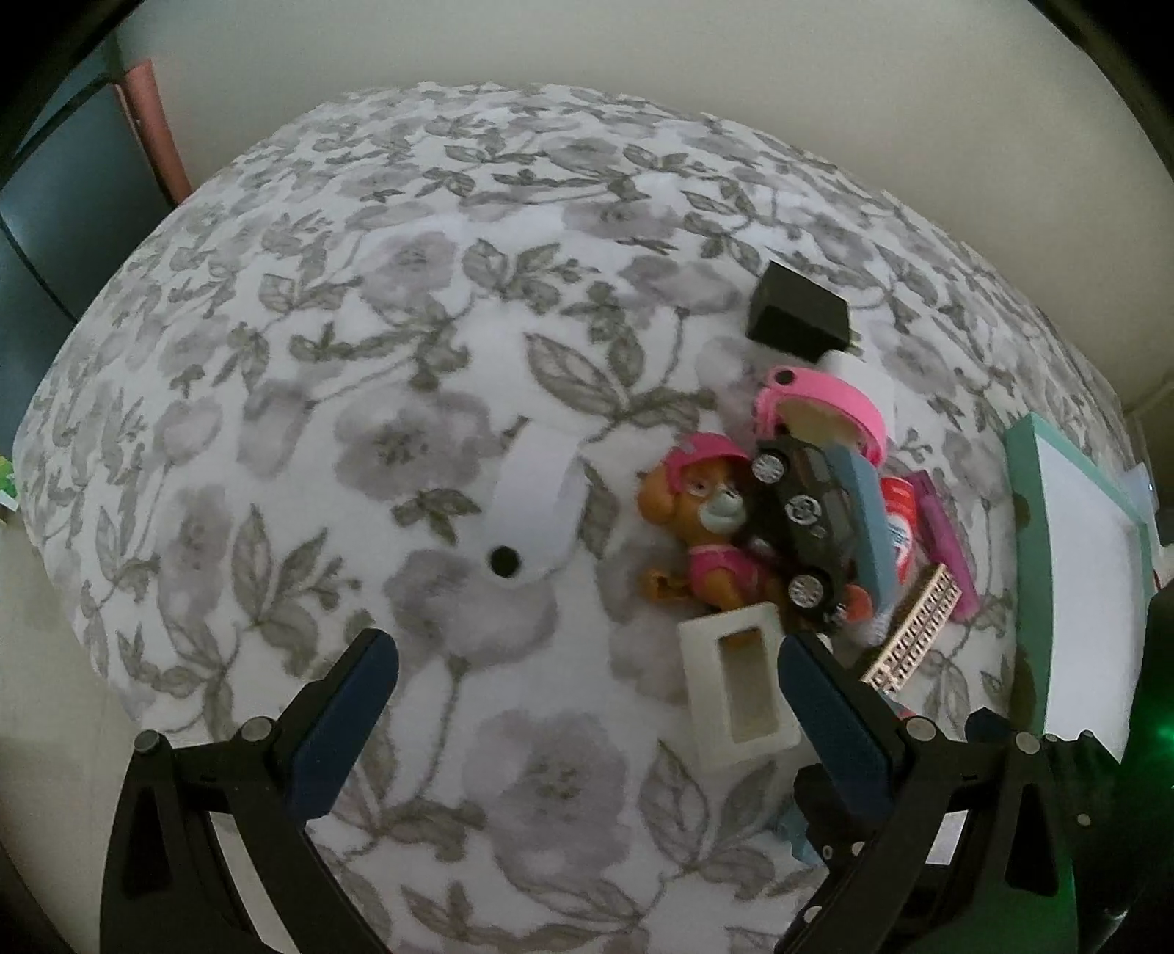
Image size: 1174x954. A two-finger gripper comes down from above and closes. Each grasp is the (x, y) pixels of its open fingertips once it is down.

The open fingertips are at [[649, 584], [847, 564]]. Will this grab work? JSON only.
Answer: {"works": true}

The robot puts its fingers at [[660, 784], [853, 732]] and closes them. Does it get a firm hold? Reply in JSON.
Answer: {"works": false, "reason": "off_balance"}

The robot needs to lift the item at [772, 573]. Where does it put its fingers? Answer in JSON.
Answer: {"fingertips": [[740, 443], [795, 668]]}

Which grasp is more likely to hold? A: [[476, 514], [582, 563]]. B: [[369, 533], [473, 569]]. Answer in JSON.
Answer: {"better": "A", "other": "finger_hits_object"}

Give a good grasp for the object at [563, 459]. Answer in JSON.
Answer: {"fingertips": [[478, 506], [593, 539]]}

